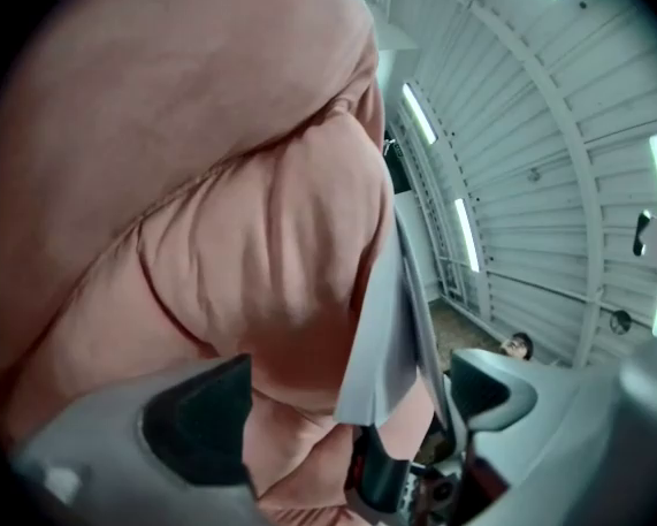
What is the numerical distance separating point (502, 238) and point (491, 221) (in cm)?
31.3

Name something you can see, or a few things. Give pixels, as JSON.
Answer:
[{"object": "pink cushion", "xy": [238, 243]}]

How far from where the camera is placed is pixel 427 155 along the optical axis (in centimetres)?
294.0

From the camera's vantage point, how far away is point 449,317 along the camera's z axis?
3.12m

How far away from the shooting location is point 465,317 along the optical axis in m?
2.89

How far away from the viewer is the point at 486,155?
5.237 ft

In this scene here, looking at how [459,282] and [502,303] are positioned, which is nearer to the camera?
[502,303]

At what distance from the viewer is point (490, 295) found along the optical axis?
249.2 centimetres

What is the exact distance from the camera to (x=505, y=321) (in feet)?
7.03

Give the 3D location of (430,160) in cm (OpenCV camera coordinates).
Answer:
(201.7, -211.5, 290.1)

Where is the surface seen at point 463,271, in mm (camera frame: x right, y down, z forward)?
(2886, 151, 3117)

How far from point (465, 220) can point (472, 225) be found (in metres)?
0.63

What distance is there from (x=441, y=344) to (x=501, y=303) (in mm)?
1359

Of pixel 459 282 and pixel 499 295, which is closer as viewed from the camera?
pixel 499 295

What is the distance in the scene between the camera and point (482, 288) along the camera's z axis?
8.300 feet

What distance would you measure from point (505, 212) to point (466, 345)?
2.21 meters

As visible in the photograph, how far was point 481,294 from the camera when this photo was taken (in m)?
2.54
